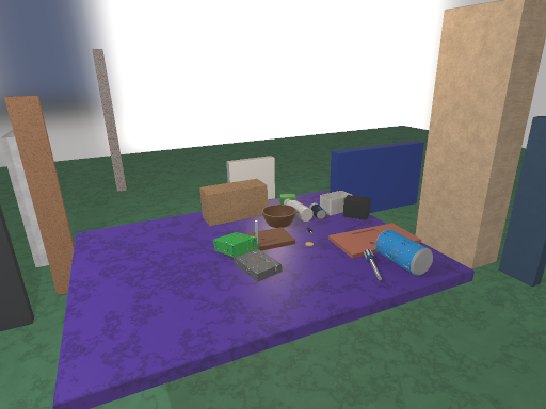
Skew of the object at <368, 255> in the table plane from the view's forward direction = 2 deg
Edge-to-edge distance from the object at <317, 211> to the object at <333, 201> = 1 cm
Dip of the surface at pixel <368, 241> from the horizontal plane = 0 deg
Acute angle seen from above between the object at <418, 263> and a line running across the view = 64 deg
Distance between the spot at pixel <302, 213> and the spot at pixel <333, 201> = 12 cm
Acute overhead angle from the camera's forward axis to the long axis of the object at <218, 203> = 65 deg
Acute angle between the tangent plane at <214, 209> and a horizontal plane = 90 deg
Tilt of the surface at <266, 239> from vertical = 90 deg
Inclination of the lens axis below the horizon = 21 deg
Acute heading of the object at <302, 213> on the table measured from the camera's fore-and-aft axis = 27 deg
